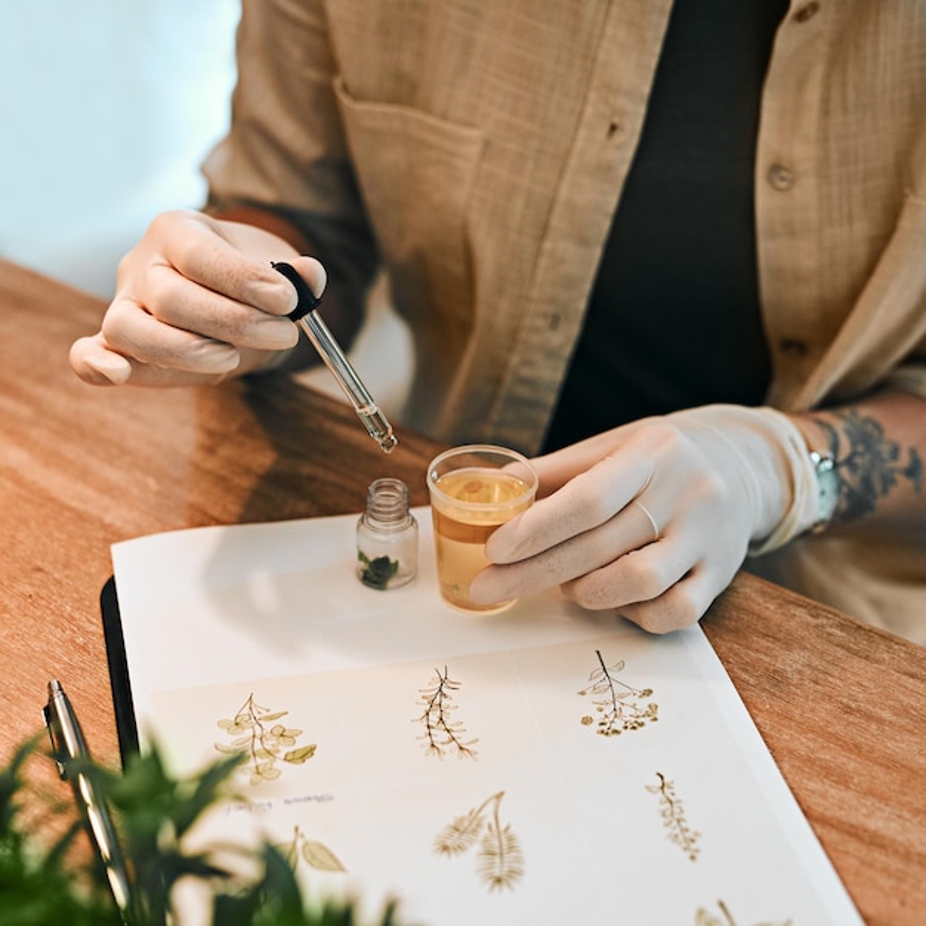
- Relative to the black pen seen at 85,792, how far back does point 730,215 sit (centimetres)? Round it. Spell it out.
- Twenty-seven centimetres
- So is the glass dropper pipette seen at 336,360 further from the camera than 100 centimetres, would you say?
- No
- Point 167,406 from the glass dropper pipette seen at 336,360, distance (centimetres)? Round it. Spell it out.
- Fourteen centimetres
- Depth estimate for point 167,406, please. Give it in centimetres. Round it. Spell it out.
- Seventy-nine centimetres
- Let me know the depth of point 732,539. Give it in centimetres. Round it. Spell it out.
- Sixty-seven centimetres
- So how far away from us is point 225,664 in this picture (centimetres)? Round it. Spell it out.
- Sixty-three centimetres
